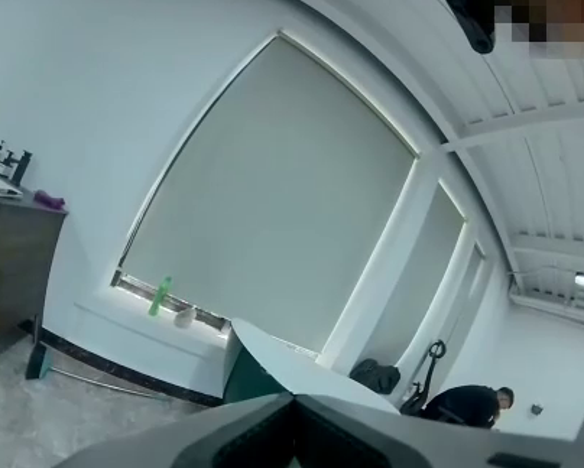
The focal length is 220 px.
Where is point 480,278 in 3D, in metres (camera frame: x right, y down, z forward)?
(2.613, 0.476, 2.422)

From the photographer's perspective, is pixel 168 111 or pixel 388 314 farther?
pixel 388 314

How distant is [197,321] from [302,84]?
188.6 cm

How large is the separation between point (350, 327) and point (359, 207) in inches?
37.25

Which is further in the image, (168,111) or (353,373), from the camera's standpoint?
(353,373)

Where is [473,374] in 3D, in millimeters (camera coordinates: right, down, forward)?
(2853, 2006, 2297)

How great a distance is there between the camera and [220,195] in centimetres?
135.3

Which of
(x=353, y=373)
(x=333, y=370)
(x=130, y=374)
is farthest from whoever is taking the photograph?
(x=353, y=373)

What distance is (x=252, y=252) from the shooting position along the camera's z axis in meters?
1.413

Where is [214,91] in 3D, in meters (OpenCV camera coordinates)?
(-0.472, -0.913, 1.277)

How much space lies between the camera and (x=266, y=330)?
1.429 m

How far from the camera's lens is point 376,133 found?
1.801 metres

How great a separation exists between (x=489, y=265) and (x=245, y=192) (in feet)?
10.683

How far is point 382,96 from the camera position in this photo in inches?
65.40

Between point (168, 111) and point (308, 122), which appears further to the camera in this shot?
point (308, 122)

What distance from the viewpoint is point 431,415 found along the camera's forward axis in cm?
127.9

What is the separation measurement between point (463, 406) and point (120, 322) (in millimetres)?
2647

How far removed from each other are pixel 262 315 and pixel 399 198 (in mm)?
1544

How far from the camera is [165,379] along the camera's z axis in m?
1.002

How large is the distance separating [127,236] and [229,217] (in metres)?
0.627

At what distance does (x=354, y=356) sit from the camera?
4.948 ft

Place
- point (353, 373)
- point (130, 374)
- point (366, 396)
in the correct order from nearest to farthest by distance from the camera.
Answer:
point (130, 374) < point (366, 396) < point (353, 373)

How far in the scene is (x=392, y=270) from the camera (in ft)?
5.419
